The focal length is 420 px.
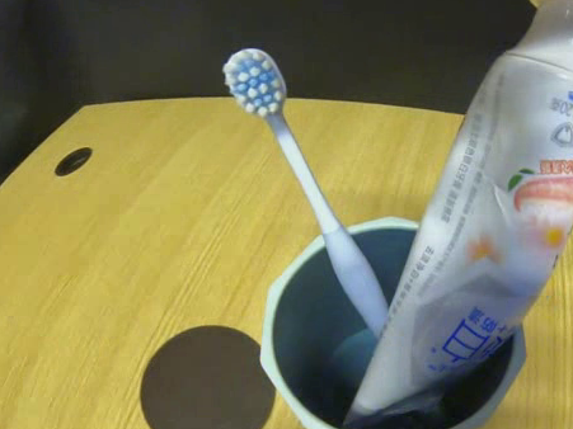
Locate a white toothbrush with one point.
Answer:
(309, 180)

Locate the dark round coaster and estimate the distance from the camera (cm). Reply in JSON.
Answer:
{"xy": [207, 391], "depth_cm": 20.4}

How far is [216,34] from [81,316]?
0.315 metres

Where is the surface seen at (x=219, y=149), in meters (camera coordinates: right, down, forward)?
(-0.064, -0.069, 0.369)

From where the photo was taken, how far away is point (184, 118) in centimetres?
43.2

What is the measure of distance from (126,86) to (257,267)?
400 mm

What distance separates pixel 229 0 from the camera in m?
0.332

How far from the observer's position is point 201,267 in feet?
0.885

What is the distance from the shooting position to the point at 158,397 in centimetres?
20.7

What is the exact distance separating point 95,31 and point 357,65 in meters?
0.344

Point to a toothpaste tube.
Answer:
[513,194]

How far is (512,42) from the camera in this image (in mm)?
257

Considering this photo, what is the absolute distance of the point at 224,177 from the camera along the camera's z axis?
1.102 feet

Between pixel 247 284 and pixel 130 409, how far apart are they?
0.380 ft

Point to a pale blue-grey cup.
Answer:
(275, 331)

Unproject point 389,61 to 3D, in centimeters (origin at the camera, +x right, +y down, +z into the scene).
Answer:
(8.1, -15.7, 33.0)

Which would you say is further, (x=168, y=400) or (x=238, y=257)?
(x=238, y=257)

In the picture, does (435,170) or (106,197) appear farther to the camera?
(106,197)

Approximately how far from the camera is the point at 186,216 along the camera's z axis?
1.018 feet

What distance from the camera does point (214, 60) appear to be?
16.09 inches

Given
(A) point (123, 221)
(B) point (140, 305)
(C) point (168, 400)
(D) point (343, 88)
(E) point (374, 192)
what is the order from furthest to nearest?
(D) point (343, 88) > (A) point (123, 221) > (E) point (374, 192) > (B) point (140, 305) > (C) point (168, 400)
